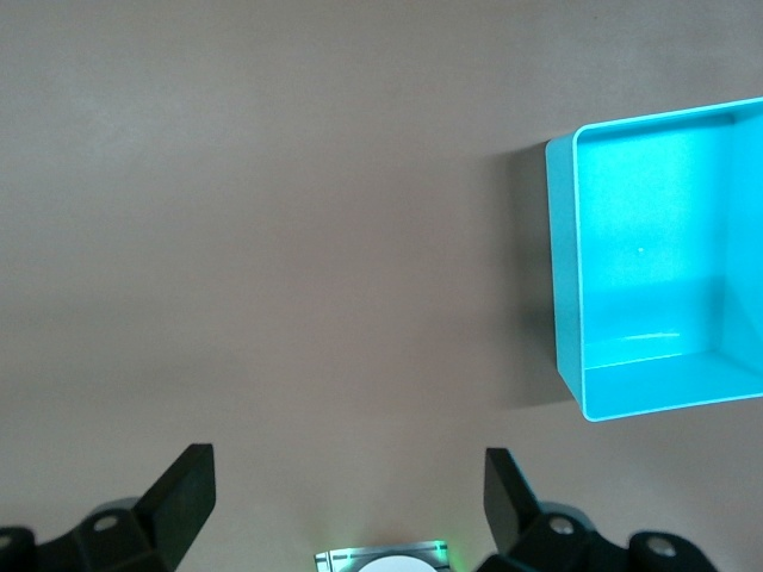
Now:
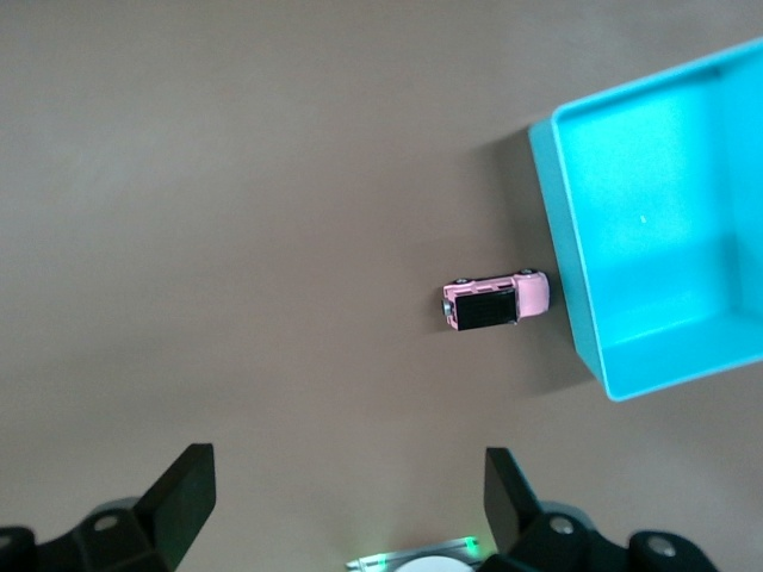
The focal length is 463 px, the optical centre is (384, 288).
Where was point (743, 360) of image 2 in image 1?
[718, 399]
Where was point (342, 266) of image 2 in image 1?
[342, 254]
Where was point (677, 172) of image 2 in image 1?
[681, 209]
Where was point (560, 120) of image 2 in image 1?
[581, 141]
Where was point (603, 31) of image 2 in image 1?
[632, 61]
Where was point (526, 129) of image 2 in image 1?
[545, 144]
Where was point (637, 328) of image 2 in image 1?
[620, 355]
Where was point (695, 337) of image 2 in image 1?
[675, 371]
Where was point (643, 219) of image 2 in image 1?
[642, 250]
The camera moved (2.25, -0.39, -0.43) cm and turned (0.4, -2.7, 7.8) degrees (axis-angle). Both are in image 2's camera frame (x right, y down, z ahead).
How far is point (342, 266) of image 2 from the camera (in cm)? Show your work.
In image 1: (342, 254)
Lens distortion: small
Corrected for the turn = (342, 254) rotated by (-0.4, 2.7, -7.8) degrees = (360, 262)
Disparity in x = 360 - 342 = 18 px
Pixels from centre = 360 - 384 = -24 px
Depth = (focal length * move right - pixels from centre * move ahead) / disparity = (463 * 2.25 - (-24) * (-0.43)) / 18 = (1041.75 - 10.32) / 18 = 1031.43 / 18 = 57.3 cm
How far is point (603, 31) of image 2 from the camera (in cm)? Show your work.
In image 1: (632, 61)
Lens distortion: small
Corrected for the turn = (632, 61) rotated by (-0.4, 2.7, -7.8) degrees = (626, 26)
Disparity in x = 626 - 603 = 23 px
Pixels from centre = 626 - 384 = 242 px
Depth = (focal length * move right - pixels from centre * move ahead) / disparity = (463 * 2.25 - 242 * (-0.43)) / 23 = (1041.75 - (-104.06)) / 23 = 1145.81 / 23 = 49.8 cm
